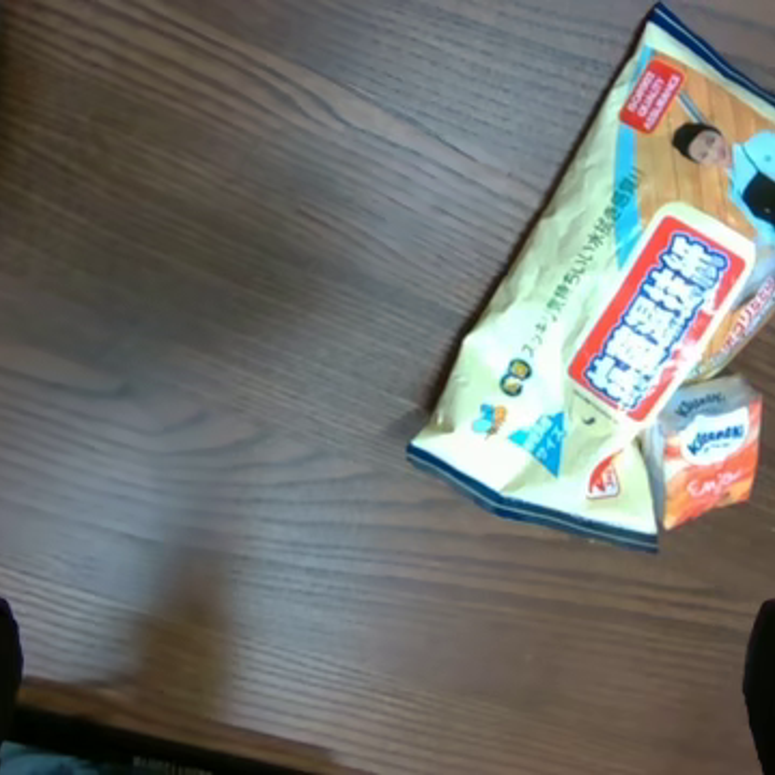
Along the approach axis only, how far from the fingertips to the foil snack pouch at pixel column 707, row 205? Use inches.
~10.1 inches
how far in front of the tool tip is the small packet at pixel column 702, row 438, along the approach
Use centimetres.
~22.8 centimetres
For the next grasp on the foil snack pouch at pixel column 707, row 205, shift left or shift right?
right
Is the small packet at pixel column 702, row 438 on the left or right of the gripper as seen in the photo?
right
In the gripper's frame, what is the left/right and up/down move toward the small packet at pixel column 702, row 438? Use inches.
right 6.4 inches, down 4.0 inches
